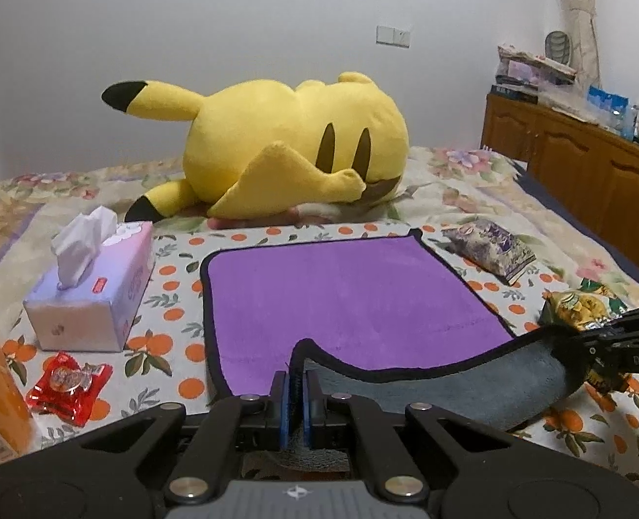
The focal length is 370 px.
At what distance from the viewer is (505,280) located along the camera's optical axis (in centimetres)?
43.5

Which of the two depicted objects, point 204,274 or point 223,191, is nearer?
point 204,274

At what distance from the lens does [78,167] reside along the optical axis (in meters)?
1.389

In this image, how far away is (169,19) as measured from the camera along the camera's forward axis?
3.943ft

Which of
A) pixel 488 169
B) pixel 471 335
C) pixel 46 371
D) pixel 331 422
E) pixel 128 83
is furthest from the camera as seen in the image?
pixel 488 169

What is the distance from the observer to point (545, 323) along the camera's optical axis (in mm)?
339

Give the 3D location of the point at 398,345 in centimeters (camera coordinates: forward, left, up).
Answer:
(31.1, -7.0, -7.5)

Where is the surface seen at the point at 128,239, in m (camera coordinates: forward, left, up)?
(0.337, 0.195, 0.024)

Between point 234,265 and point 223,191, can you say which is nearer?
point 234,265

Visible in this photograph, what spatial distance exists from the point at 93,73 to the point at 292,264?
1484 mm

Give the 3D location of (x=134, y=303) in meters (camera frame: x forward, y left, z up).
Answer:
(0.313, 0.175, -0.039)

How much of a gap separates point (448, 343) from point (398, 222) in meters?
0.356

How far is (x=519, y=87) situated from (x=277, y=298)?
1.807 metres

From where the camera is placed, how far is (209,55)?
4.385 feet

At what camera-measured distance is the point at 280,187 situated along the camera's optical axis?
0.502m

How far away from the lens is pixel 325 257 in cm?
43.9

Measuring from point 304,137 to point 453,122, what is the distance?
1.518 metres

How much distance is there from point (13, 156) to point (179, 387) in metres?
1.778

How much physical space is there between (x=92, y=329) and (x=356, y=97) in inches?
20.74

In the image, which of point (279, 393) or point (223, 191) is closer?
point (279, 393)

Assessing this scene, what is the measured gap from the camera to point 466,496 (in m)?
0.051

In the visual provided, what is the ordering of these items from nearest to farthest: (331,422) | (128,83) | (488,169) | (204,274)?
1. (331,422)
2. (204,274)
3. (128,83)
4. (488,169)

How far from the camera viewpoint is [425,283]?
1.325 ft
